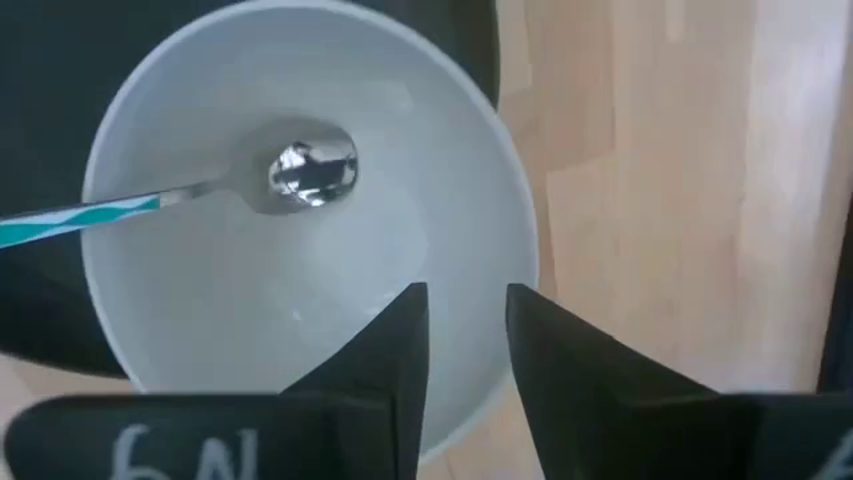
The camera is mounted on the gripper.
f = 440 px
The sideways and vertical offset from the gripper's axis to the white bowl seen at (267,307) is 85 millimeters to the left and 45 millimeters down.
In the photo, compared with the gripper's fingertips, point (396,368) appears lower.
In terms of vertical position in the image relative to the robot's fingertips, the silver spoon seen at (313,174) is further up.
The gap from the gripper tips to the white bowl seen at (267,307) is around 127 millimeters.
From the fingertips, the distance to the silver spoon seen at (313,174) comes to 122 millimeters.
